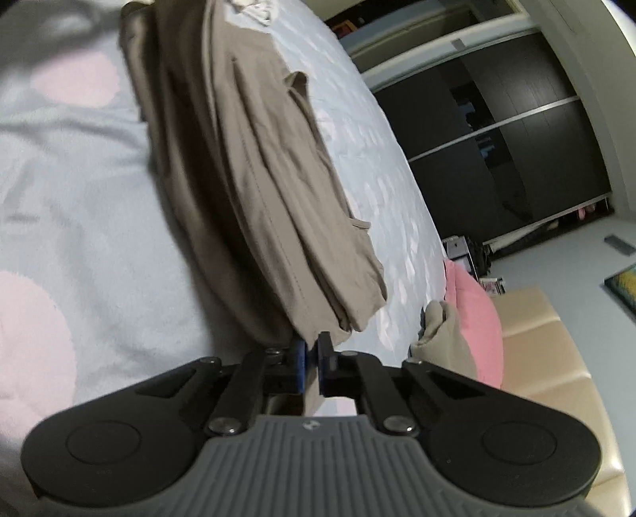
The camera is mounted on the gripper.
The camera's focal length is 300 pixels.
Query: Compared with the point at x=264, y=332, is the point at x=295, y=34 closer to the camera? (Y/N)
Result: N
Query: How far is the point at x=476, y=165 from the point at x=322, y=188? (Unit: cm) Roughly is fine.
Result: 233
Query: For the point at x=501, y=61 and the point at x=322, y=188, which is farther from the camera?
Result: point at x=501, y=61
